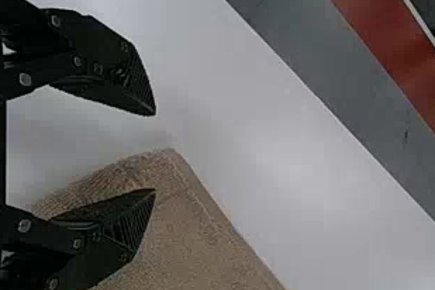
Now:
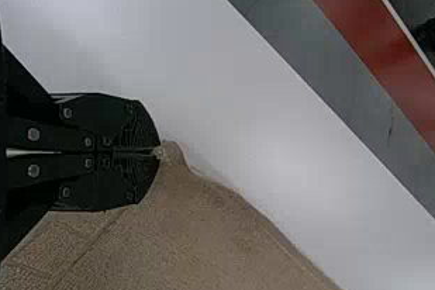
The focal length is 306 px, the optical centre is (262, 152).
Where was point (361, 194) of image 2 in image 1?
[355, 200]
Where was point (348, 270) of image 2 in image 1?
[336, 282]
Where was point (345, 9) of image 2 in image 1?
[362, 7]
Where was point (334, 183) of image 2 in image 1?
[324, 187]
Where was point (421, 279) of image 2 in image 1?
out of view
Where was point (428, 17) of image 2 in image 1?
out of view
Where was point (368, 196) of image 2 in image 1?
[363, 201]
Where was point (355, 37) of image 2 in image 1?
[372, 36]
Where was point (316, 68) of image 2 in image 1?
[329, 67]
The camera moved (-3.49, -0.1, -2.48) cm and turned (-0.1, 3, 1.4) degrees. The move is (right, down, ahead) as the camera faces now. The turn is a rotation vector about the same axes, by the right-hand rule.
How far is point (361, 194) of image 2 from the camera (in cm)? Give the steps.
Match in image 1: (355, 200)
Lens distortion: small
Corrected for the turn = (355, 200) rotated by (0.1, -3, -1.4) degrees = (339, 197)
Shift in x = 339 - 361 = -22 px
Pixels from centre = 339 - 262 = 77 px
Depth = (focal length * move right - pixels from centre * move ahead) / shift = (306 * (-3.49) - 77 * (-2.48)) / (-22) = (-1067.94 - (-190.96)) / (-22) = -876.98 / (-22) = 39.9 cm
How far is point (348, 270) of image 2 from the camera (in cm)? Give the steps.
Match in image 1: (336, 282)
Lens distortion: small
Corrected for the turn = (336, 282) rotated by (0.1, -3, -1.4) degrees = (322, 278)
Shift in x = 322 - 348 = -26 px
Pixels from centre = 322 - 262 = 60 px
Depth = (focal length * move right - pixels from centre * move ahead) / shift = (306 * (-3.49) - 60 * (-2.48)) / (-26) = (-1067.94 - (-148.8)) / (-26) = -919.14 / (-26) = 35.4 cm
